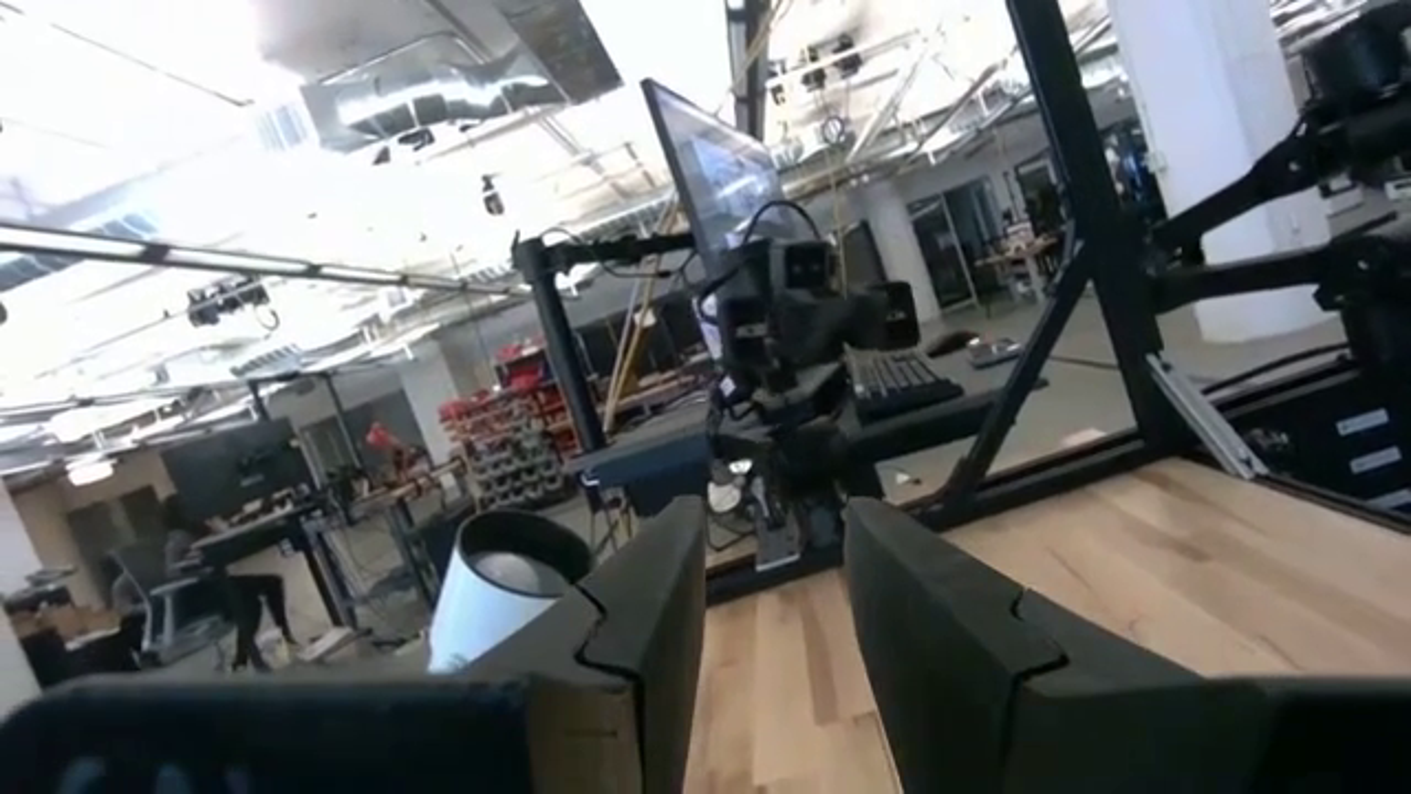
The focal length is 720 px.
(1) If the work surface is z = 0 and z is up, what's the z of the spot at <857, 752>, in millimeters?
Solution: ~0 millimetres
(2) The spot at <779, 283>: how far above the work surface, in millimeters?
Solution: ~283 millimetres
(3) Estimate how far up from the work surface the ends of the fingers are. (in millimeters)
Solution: ~264 millimetres
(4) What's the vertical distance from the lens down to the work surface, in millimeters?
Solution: ~302 millimetres
